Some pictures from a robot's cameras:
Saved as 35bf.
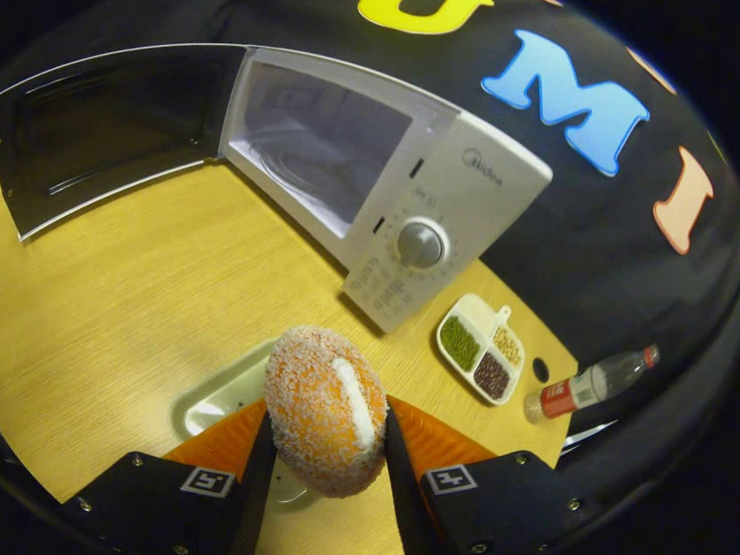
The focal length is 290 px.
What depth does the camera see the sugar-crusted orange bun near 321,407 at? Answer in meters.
approx. 0.103 meters
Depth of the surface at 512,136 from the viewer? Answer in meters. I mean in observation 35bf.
approx. 0.472 meters
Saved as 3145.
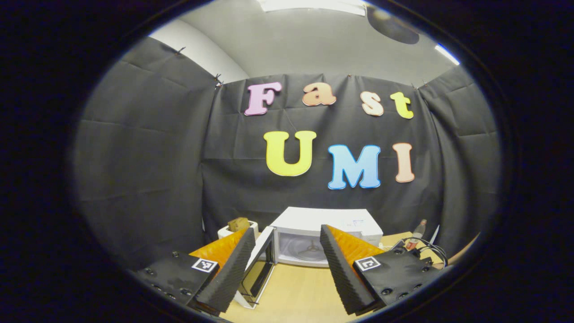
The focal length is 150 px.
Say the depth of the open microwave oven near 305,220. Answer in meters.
approx. 0.553 meters
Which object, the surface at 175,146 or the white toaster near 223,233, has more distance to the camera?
the surface at 175,146
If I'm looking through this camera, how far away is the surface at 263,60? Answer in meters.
approx. 1.989 meters
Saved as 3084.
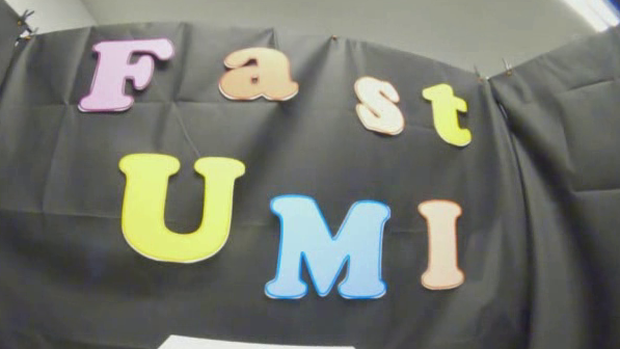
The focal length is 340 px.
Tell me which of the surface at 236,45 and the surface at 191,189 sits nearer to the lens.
the surface at 191,189
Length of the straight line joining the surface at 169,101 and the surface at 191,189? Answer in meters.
approx. 0.351 meters
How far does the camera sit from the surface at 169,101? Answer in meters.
approx. 0.964 meters
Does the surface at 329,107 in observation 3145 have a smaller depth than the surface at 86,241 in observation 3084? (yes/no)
no
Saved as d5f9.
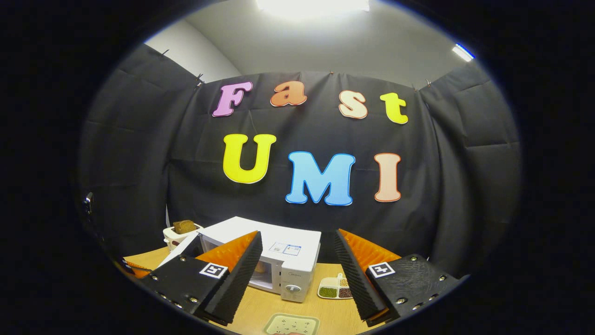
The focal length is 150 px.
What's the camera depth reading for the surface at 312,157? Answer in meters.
approx. 0.769 meters
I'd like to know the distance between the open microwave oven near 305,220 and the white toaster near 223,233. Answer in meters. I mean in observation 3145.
approx. 0.381 meters
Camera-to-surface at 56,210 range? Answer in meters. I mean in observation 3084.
approx. 0.693 meters
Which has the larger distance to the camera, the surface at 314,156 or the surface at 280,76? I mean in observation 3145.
the surface at 280,76
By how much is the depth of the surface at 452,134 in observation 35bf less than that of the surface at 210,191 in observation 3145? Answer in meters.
0.772 meters
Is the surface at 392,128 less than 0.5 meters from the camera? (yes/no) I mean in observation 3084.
no
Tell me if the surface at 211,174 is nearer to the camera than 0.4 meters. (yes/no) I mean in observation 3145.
no
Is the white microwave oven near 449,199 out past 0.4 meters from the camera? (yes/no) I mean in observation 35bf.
no
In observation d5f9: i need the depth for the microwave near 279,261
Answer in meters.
approx. 0.330 meters
